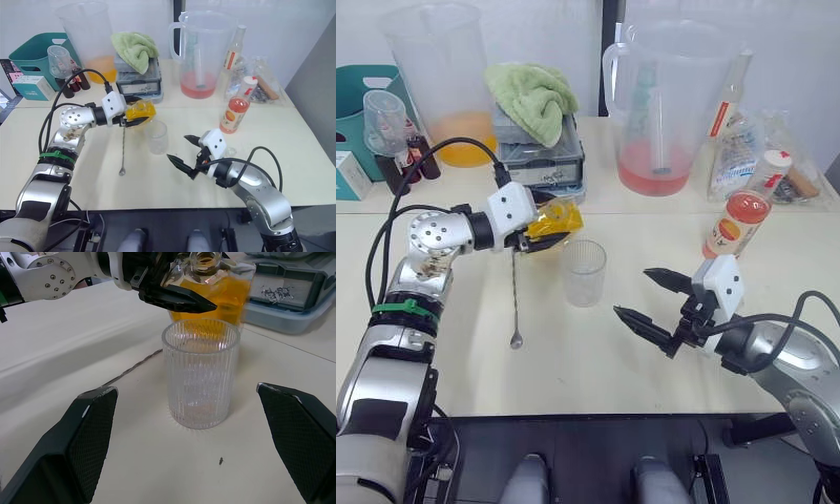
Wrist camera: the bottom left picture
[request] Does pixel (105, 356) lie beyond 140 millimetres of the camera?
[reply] yes
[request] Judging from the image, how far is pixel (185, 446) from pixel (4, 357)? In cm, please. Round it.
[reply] 34
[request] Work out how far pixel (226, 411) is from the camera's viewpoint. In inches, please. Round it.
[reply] 8
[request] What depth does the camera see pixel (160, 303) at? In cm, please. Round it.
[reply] 23
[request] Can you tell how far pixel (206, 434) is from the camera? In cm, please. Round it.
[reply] 21
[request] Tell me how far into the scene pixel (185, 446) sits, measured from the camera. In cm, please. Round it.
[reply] 20
